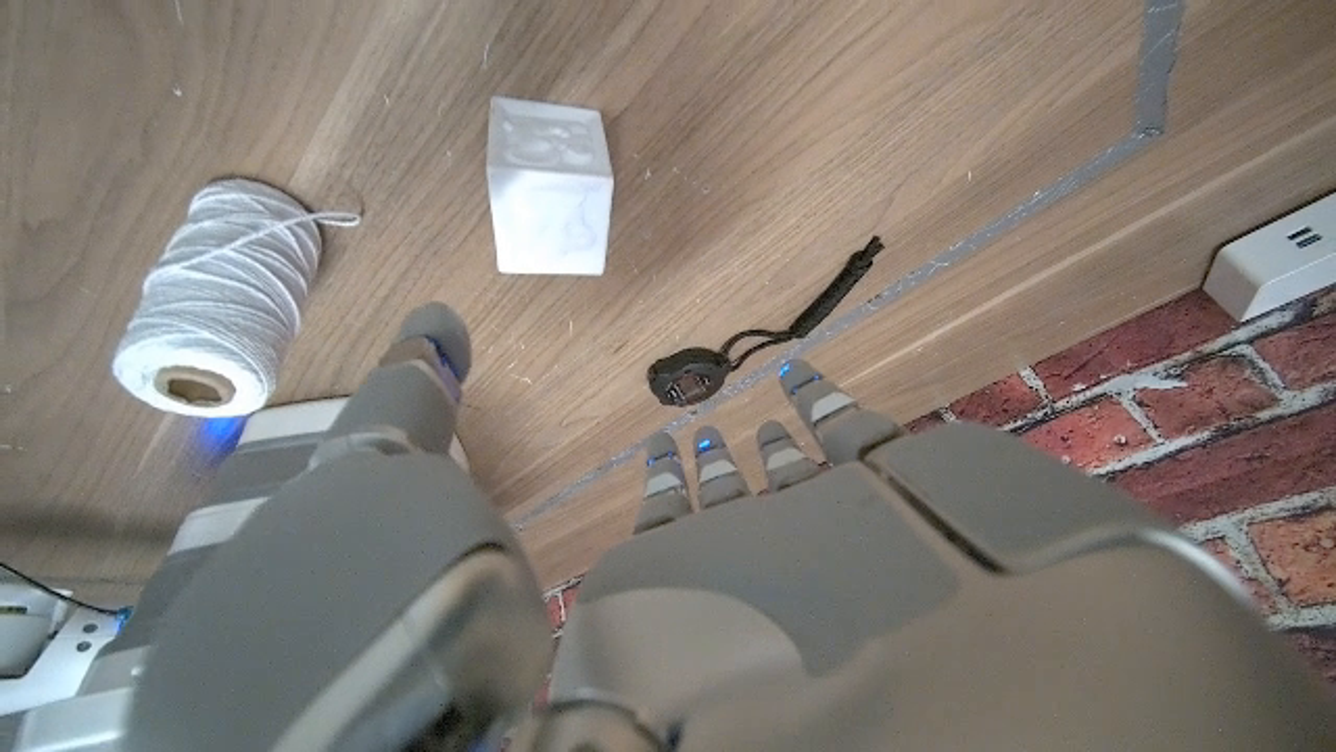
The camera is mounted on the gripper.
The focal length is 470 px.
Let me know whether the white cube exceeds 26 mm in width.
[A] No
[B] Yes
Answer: B
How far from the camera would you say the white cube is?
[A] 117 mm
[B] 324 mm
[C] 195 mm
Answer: C
